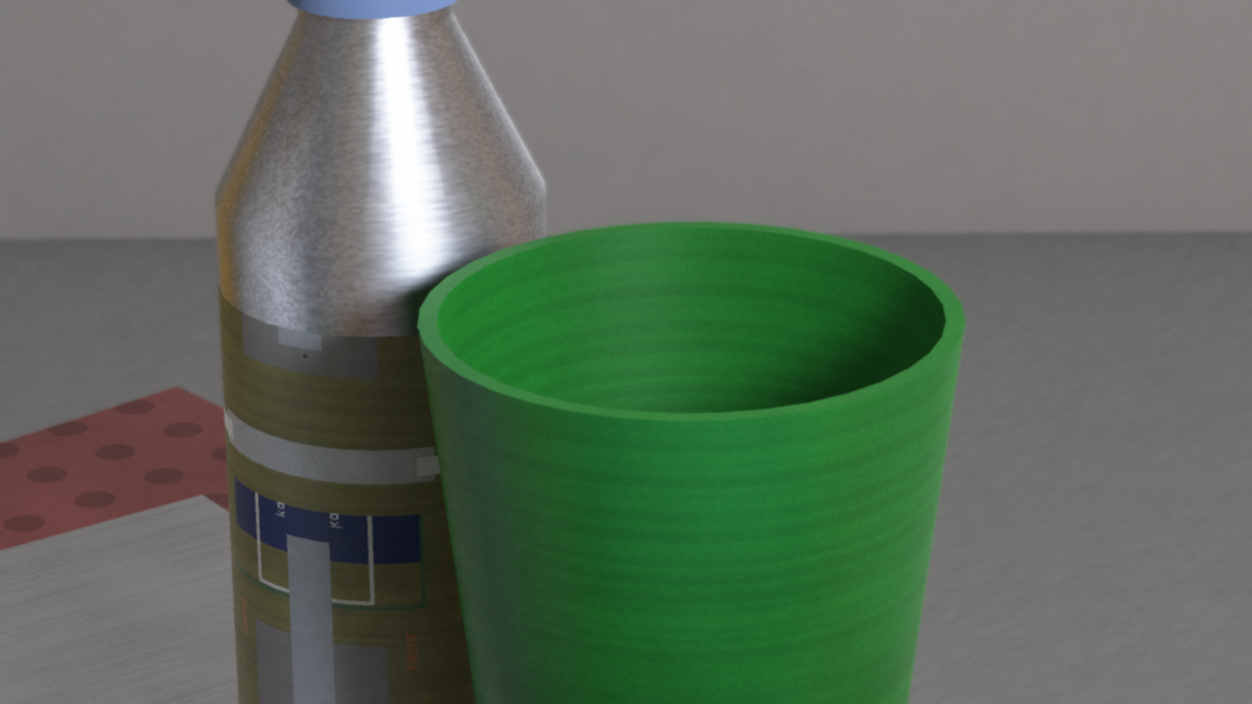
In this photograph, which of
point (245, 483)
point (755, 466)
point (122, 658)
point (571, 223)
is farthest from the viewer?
point (571, 223)

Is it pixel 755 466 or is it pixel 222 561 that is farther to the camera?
pixel 222 561

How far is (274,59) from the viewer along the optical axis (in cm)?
298.2

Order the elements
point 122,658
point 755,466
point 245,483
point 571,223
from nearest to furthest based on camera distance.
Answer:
1. point 755,466
2. point 245,483
3. point 122,658
4. point 571,223

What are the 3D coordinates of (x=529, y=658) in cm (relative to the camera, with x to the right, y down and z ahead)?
(-1.5, 4.8, 63.8)

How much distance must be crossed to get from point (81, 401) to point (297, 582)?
2.06 meters

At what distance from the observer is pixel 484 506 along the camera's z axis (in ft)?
2.07

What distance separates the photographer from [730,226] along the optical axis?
0.68 meters

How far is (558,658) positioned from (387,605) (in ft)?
0.25

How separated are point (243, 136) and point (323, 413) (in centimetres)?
5.0

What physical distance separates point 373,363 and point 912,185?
234.8cm

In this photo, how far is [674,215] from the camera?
9.929ft

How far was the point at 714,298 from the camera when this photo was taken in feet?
2.25

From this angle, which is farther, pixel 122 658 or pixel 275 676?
pixel 122 658

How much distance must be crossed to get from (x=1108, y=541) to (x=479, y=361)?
1.88m

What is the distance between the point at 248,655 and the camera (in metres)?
0.72

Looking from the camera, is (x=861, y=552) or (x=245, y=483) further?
(x=245, y=483)

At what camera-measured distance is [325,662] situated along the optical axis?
709 millimetres

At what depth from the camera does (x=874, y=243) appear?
3010 millimetres

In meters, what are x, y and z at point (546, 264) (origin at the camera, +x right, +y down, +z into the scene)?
(-0.013, -0.014, 0.678)

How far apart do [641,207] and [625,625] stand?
7.885ft

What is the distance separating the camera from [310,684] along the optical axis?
712 millimetres

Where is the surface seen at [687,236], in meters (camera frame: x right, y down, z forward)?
(0.010, -0.019, 0.684)
